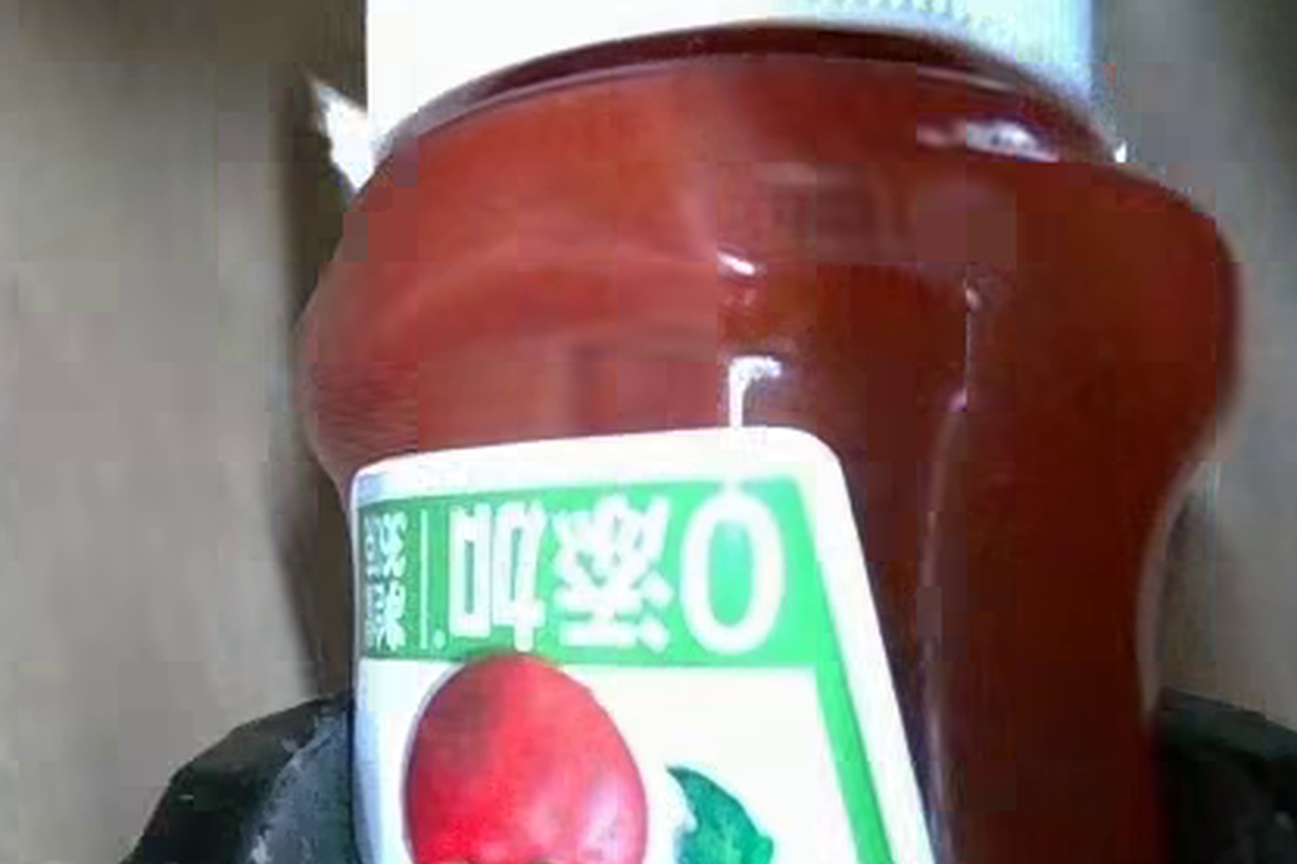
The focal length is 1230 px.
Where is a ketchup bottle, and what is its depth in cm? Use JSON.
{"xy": [765, 360], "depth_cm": 6.6}
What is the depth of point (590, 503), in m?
0.068
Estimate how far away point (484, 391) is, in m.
0.073
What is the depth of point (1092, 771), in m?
0.070
